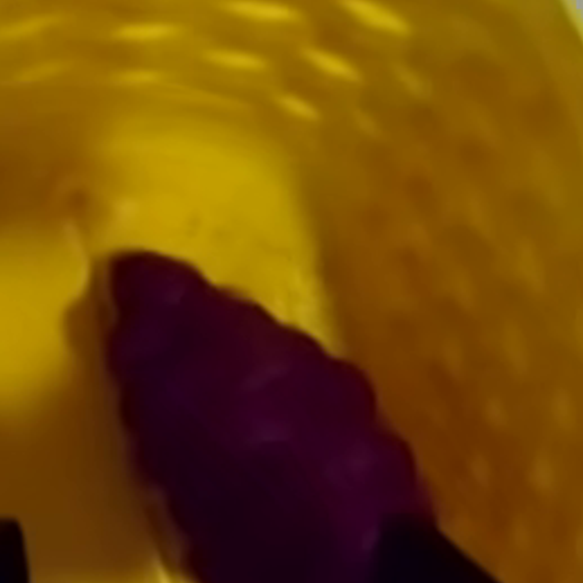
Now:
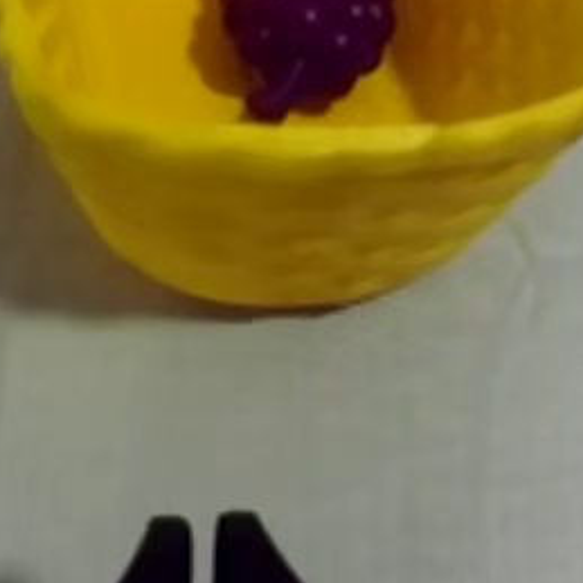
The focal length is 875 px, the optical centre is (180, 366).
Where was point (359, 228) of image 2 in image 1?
out of view
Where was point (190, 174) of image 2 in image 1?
out of view
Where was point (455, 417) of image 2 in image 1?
out of view
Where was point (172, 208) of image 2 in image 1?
out of view
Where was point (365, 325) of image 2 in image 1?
out of view
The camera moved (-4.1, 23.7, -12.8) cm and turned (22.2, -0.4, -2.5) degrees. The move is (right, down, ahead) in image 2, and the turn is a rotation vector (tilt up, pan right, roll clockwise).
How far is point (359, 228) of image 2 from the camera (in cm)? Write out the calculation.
Match in image 1: out of view, so can't triangulate
Estimated depth ≈ 23.2 cm
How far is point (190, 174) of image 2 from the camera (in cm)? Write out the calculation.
Match in image 1: out of view, so can't triangulate
Estimated depth ≈ 20.4 cm
